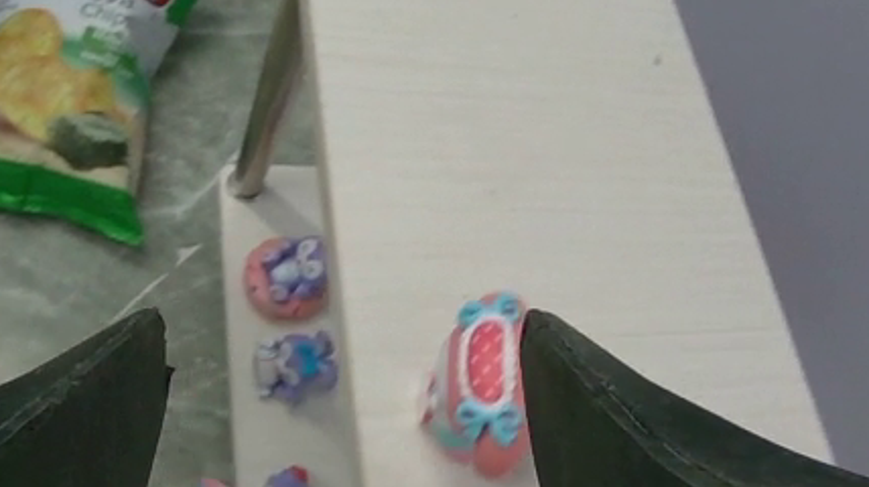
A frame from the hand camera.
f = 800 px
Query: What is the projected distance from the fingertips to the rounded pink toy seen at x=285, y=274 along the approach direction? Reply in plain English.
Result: 0.258m more.
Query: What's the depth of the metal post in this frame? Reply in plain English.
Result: Looks like 0.477m.
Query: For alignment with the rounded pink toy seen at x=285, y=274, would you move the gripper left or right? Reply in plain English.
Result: From what I can see, left.
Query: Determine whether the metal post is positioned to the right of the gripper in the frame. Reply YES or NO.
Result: NO
